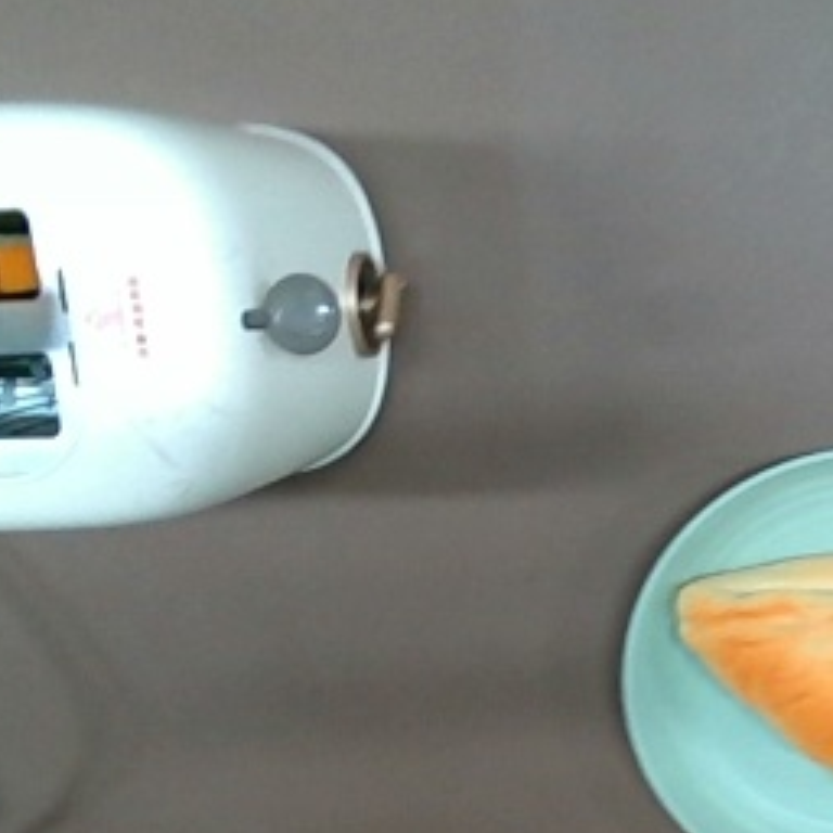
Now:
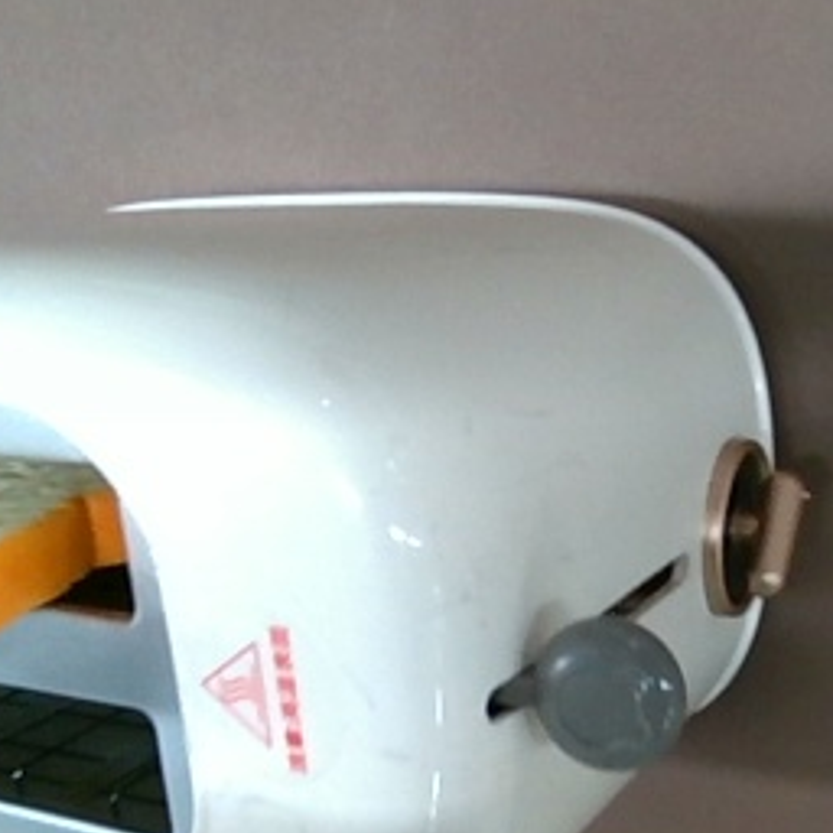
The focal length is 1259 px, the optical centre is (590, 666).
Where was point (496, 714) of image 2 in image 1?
[248, 328]
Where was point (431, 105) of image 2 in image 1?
[151, 76]
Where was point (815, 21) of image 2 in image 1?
[383, 26]
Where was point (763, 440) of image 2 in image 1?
[375, 256]
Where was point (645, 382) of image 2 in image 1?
[305, 201]
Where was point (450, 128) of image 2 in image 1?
[165, 90]
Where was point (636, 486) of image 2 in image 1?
[305, 248]
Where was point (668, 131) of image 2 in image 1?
[304, 90]
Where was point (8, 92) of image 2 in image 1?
out of view
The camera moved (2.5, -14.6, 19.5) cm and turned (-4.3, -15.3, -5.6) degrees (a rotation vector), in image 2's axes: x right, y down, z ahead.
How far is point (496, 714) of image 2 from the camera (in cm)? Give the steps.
Same point in image 1: (248, 328)
Lens distortion: small
Without the rotation = (248, 328) rotated by (4.3, 15.3, 5.6) degrees = (627, 221)
Parallax in y = 221 - 714 = -493 px
Pixels from centre = 221 - 666 = -445 px
Depth = (focal length · move down - pixels from centre · move ahead) / parallax = (1259 · (-14.6) - (-445) · 19.5) / (-493) = (-18381.4 - (-8677.5)) / (-493) = -9703.9 / (-493) = 19.7 cm
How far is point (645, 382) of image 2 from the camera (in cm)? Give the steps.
Same point in image 1: (305, 201)
Lens distortion: small
Without the rotation = (305, 201) rotated by (4.3, 15.3, 5.6) degrees = (694, 91)
Parallax in y = 91 - 382 = -291 px
Pixels from centre = 91 - 666 = -575 px
Depth = (focal length · move down - pixels from centre · move ahead) / parallax = (1259 · (-14.6) - (-575) · 19.5) / (-291) = (-18381.4 - (-11212.5)) / (-291) = -7168.9 / (-291) = 24.6 cm
